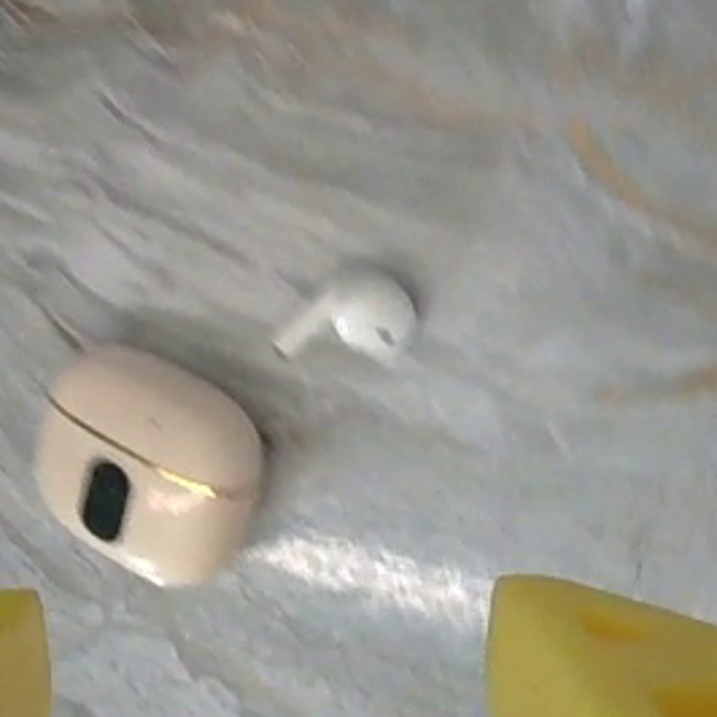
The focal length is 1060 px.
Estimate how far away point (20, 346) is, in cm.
26.7
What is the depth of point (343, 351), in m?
0.221
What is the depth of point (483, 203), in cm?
20.3
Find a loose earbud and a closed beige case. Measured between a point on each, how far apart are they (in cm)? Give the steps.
Loose earbud: pixel (351, 314), depth ≈ 21.4 cm
Closed beige case: pixel (152, 464), depth ≈ 21.8 cm
Difference in the image plane ≈ 5.2 cm
Depth difference = 21.8 − 21.4 = 0.4 cm
Total distance = √(difference in the image plane² + depth difference²) = √(5.2² + 0.4²) = 5.2 cm
